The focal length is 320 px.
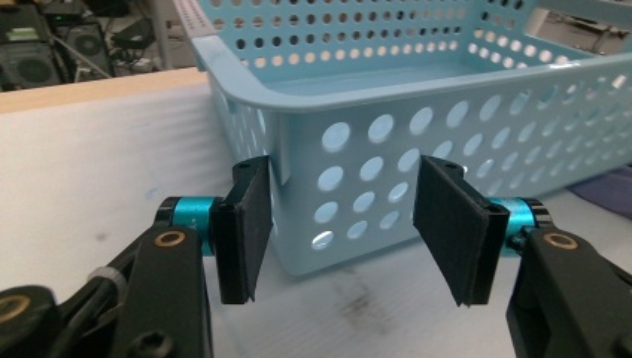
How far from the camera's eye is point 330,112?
87mm

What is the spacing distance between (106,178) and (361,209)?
0.15m

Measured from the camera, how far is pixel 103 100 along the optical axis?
9.52 inches

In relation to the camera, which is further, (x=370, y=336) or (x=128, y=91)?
(x=128, y=91)

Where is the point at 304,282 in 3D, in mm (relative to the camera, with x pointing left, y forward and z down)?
(4, 146, 47)

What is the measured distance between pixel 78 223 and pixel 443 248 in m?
0.17

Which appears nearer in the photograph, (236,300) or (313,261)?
(236,300)

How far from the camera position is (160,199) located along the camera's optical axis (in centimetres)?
17.6

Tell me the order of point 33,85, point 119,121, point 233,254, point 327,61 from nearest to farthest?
point 233,254, point 119,121, point 327,61, point 33,85

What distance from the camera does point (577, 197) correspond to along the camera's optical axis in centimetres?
22.8

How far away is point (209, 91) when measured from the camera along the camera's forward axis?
0.905ft

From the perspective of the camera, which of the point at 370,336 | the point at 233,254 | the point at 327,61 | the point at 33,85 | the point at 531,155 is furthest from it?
the point at 33,85

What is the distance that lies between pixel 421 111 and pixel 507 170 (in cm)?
9.9

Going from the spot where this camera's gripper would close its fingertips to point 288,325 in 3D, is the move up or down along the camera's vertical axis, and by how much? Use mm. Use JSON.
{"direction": "down", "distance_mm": 53}

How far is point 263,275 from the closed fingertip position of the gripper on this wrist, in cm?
6.1

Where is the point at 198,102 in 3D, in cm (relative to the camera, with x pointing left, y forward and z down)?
(9.3, 26.1, -6.1)

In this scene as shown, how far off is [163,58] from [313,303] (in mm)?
1659

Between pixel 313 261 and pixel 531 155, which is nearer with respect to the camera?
pixel 313 261

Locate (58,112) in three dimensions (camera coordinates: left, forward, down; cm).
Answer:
(17.7, 22.1, -4.5)

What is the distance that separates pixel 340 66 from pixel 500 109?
207 mm

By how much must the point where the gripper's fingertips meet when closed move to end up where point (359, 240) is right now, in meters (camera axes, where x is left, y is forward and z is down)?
(-0.010, 0.035, 0.022)

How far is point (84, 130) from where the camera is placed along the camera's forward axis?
0.21m

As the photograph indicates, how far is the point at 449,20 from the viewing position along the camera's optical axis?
328mm

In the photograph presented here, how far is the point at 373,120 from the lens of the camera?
0.309 feet

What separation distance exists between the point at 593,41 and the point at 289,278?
4059mm

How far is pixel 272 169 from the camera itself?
104mm

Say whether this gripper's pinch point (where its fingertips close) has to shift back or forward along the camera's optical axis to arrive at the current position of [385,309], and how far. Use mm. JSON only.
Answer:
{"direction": "forward", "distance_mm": 30}
